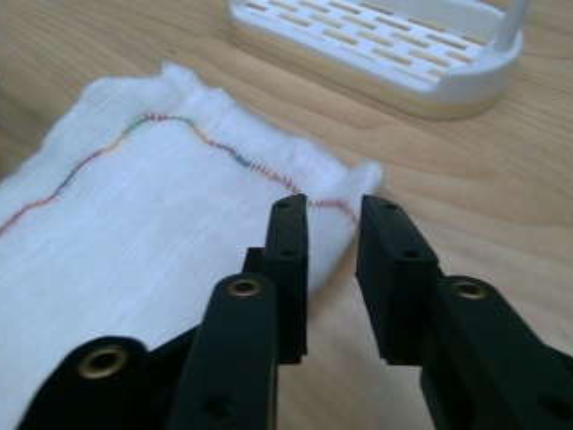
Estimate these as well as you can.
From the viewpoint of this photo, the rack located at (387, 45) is 19.7 cm away.
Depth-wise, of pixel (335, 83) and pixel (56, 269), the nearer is pixel (56, 269).
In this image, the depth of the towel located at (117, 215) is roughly 15.4 cm.
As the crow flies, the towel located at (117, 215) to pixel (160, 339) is 6.7 cm.
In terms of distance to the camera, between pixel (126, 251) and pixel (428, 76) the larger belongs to pixel (428, 76).
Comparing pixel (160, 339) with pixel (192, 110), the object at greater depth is pixel (192, 110).
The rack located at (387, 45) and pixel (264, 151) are 9.0 cm apart.
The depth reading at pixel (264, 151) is 16.7 cm.
